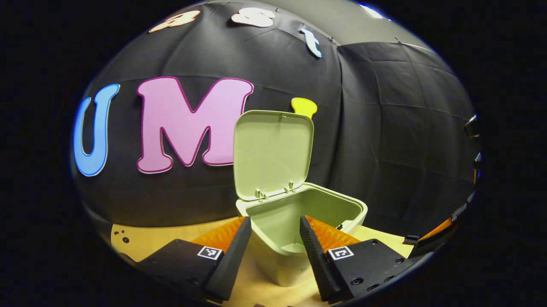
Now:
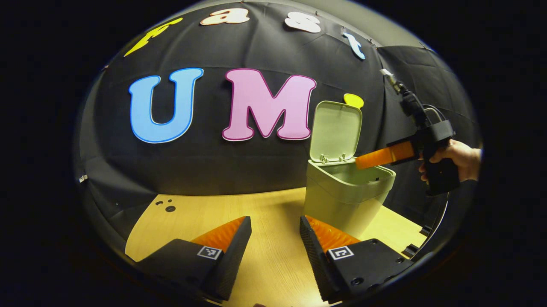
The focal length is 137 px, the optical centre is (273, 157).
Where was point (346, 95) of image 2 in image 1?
[294, 100]
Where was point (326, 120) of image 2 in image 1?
[257, 139]
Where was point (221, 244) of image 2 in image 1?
on the gripper
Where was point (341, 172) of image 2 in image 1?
[290, 204]
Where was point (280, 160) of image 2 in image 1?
[213, 190]
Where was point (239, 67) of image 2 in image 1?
[155, 76]
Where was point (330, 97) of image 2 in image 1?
[272, 104]
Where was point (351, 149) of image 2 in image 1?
[300, 173]
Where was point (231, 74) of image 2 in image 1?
[143, 86]
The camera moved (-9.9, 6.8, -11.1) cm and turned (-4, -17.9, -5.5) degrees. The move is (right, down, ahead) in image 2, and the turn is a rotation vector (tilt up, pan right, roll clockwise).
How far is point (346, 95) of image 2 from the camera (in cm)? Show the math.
Match in image 1: (294, 100)
Lens distortion: too large to triangulate
Estimated depth ≈ 53.2 cm
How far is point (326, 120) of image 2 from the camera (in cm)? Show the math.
Match in image 1: (257, 139)
Lens distortion: too large to triangulate
Estimated depth ≈ 36.1 cm
